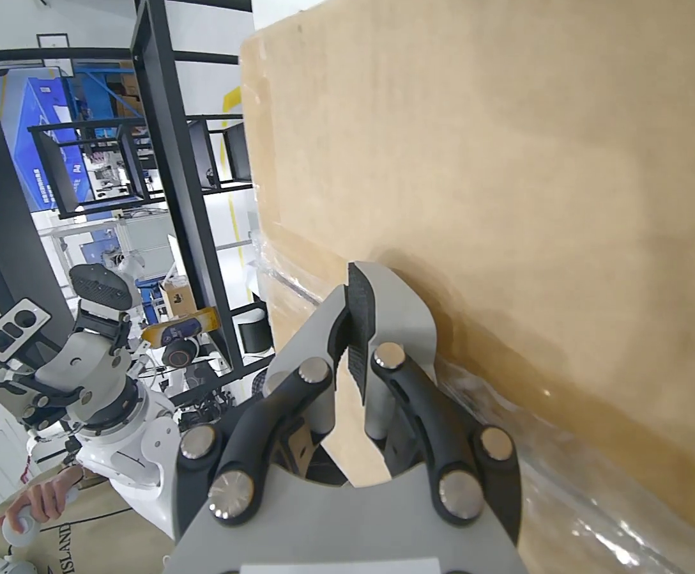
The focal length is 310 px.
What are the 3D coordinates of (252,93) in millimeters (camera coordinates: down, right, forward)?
(-98, -50, 153)

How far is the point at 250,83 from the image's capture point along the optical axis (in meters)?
0.15

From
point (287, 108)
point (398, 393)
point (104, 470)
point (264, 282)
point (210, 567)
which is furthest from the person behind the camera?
point (104, 470)

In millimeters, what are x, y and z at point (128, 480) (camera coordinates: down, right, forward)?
(219, -248, 355)

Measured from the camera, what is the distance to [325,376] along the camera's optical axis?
3.15 inches

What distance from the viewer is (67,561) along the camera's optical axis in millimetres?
588

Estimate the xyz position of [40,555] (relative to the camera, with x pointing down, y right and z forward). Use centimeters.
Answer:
(53.2, -61.0, 57.9)

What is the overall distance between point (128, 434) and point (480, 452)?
38.4 cm

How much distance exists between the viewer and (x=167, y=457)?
1.204 ft

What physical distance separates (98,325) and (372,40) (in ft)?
1.03

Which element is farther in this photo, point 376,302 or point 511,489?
point 376,302

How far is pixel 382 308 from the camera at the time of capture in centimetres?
8.9

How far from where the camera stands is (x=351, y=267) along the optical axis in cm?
11.6

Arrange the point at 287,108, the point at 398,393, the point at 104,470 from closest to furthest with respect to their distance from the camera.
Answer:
the point at 398,393, the point at 287,108, the point at 104,470

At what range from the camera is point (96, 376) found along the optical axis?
0.27m

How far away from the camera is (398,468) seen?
83 millimetres

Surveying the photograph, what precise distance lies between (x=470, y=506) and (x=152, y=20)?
74.7 centimetres

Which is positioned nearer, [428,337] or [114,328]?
[428,337]

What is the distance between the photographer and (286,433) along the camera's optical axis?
0.07 m

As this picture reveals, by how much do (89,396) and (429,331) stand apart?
311 mm

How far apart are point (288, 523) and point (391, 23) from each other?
0.12 meters

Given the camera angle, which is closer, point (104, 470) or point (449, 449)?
point (449, 449)

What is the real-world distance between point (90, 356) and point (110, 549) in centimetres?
64.1
